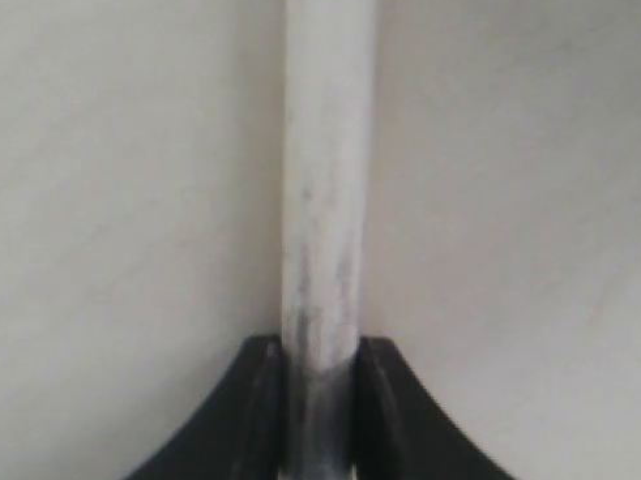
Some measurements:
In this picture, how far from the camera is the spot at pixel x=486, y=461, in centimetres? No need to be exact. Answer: 8 cm
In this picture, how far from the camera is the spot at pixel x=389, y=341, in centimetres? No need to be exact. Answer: 12 cm
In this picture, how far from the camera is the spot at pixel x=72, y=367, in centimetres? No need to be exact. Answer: 13 cm
